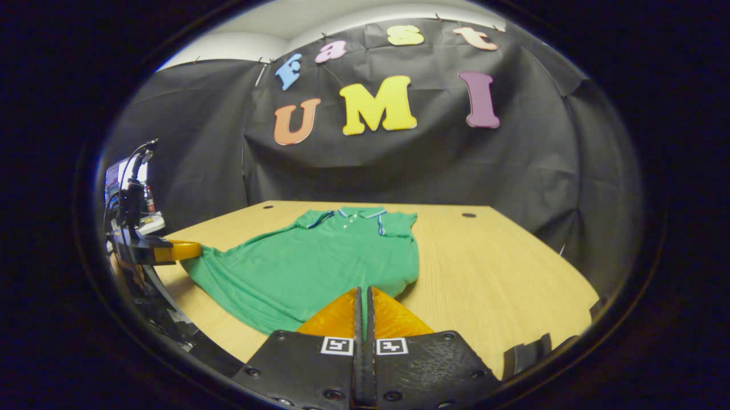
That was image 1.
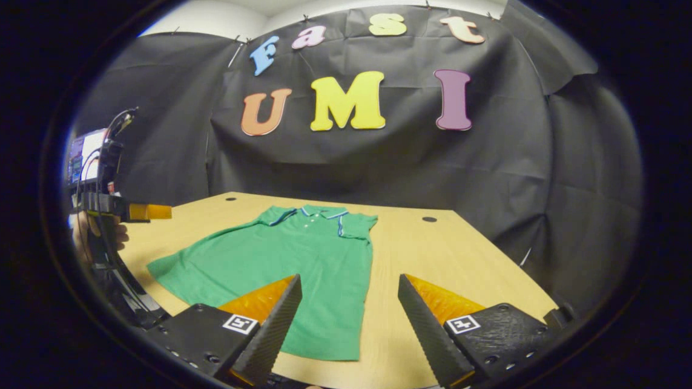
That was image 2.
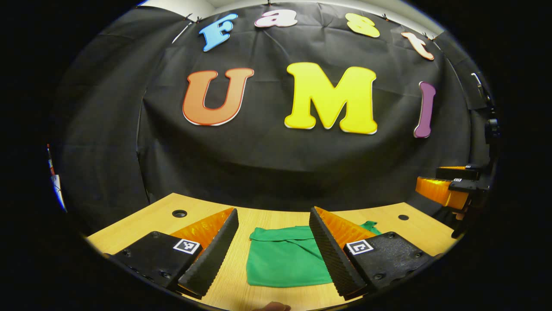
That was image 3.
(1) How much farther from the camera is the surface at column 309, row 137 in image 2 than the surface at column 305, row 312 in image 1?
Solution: 65.4 centimeters
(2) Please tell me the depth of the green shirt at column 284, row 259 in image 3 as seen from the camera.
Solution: approx. 23.1 centimeters
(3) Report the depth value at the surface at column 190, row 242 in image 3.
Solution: approx. 6.2 centimeters
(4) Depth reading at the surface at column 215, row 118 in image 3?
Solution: approx. 47.2 centimeters
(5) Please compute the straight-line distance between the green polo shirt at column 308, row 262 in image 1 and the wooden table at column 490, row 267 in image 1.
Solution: approx. 35.5 centimeters
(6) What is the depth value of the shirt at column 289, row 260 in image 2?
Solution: approx. 37.3 centimeters
